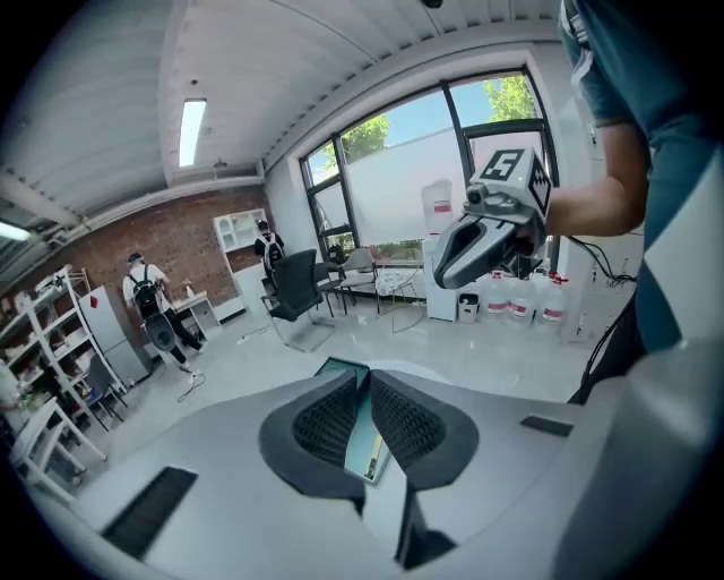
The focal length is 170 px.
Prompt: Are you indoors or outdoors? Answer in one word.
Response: Indoors

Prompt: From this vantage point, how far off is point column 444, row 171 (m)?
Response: Around 1.83 m.

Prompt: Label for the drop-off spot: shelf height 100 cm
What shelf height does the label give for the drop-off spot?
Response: 100 cm

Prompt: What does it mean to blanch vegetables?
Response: Boil briefly, then cool in ice water

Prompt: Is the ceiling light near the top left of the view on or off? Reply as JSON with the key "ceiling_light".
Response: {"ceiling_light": "on"}

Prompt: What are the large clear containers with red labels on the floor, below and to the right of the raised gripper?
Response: Large water bottles

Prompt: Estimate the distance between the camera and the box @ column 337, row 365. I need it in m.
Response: Around 0.50 m.

